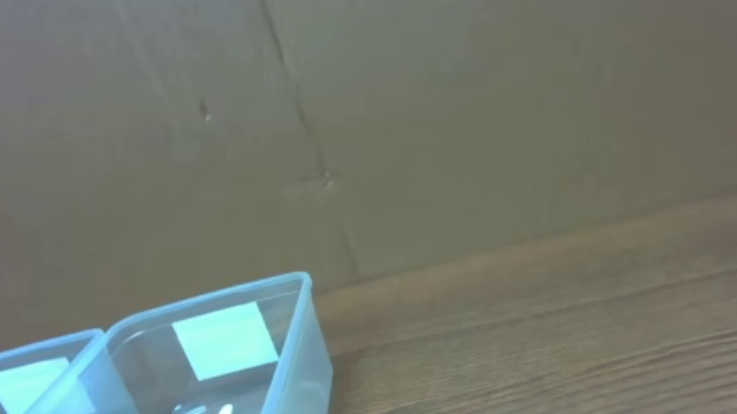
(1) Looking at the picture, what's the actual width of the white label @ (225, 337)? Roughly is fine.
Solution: The span of the white label @ (225, 337) from edge to edge is 8 cm.
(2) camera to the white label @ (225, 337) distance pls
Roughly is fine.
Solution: The estimated depth of the white label @ (225, 337) from the camera is 47 cm.
